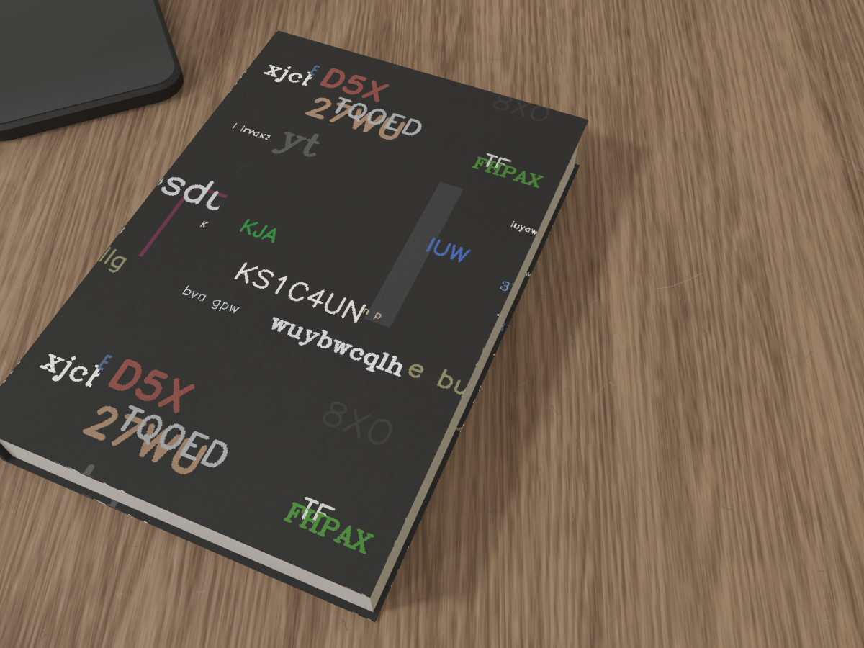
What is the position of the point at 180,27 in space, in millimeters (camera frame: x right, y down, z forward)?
(-103, -122, 370)

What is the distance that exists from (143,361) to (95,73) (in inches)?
5.70

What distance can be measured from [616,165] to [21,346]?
8.33 inches

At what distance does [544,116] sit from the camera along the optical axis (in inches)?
12.13

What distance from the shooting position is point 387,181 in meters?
0.292

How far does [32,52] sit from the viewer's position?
1.146 feet

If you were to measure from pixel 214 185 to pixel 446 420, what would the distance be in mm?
113

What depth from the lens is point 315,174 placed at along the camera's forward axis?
29.4 centimetres

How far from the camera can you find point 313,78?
0.319m

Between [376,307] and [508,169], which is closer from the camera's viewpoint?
[376,307]

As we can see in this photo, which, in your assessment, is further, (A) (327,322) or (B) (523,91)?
(B) (523,91)

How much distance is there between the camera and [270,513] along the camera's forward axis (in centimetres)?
23.1

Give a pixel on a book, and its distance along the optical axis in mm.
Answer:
[299, 317], 264 mm

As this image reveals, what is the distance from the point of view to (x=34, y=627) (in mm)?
238

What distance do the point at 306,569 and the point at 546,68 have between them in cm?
22.2

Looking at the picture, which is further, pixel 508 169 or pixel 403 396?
pixel 508 169

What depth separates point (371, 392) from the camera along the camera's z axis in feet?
0.820

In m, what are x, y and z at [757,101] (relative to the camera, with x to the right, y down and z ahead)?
(0.125, -0.085, 0.345)
